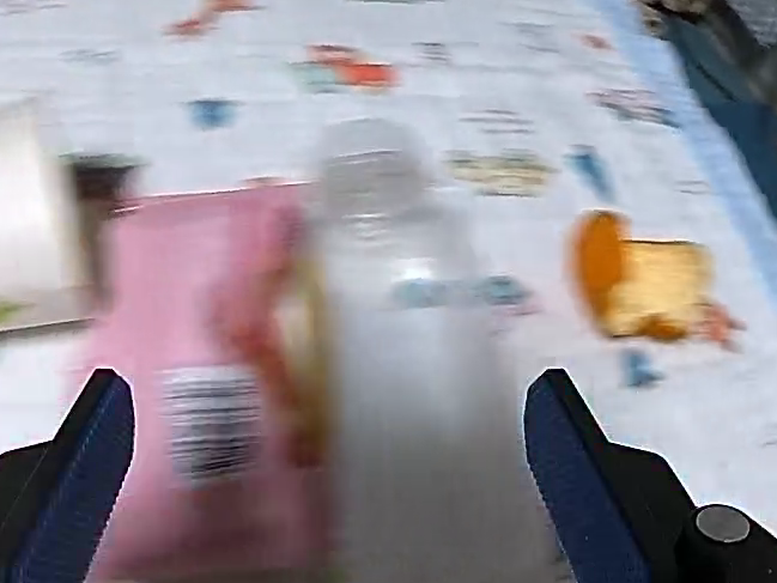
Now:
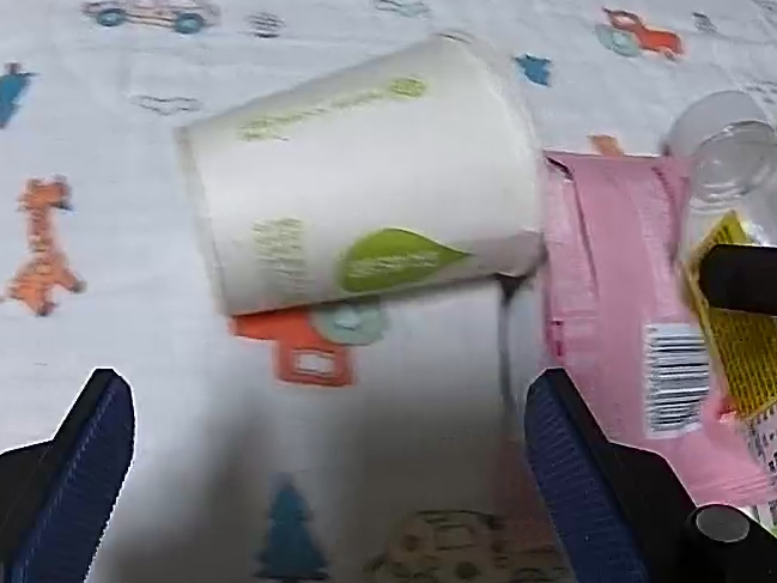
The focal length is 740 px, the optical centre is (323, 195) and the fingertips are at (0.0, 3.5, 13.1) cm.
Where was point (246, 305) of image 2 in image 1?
out of view
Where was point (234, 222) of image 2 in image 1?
out of view
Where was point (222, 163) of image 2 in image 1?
out of view
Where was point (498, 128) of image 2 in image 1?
[28, 189]
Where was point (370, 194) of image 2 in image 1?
out of view
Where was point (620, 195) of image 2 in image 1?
[183, 243]
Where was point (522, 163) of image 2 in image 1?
[45, 221]
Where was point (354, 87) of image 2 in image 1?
out of view
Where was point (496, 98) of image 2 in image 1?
[31, 161]
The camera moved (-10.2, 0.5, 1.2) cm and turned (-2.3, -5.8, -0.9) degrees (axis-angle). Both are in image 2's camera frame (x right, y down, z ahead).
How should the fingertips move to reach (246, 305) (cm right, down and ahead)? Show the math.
Match in image 1: out of view, so can't triangulate
Estimated depth: about 18.4 cm
Right of the camera = (x - centre x) * depth / focal length = (246 - 323) * 18.4 / 740 = -1.9 cm
Down from the camera = (y - centre y) * depth / focal length = (305 - 195) * 18.4 / 740 = 2.7 cm
From the fingertips = (right, down, depth) - fingertips = (-1.9, 2.7, 18.4) - (0.0, 3.5, 13.1) = (-1.9, -0.8, 5.3) cm
Would closing now pinch that exact spot? no
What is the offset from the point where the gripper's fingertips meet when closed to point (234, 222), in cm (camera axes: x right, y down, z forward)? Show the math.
Match in image 1: out of view, so can't triangulate
Estimated depth: about 17.1 cm
Right of the camera = (x - centre x) * depth / focal length = (234 - 323) * 17.1 / 740 = -2.1 cm
Down from the camera = (y - centre y) * depth / focal length = (222 - 195) * 17.1 / 740 = 0.6 cm
From the fingertips = (right, down, depth) - fingertips = (-2.1, 0.6, 17.1) - (0.0, 3.5, 13.1) = (-2.1, -2.9, 4.0) cm
Would closing now pinch that exact spot? no
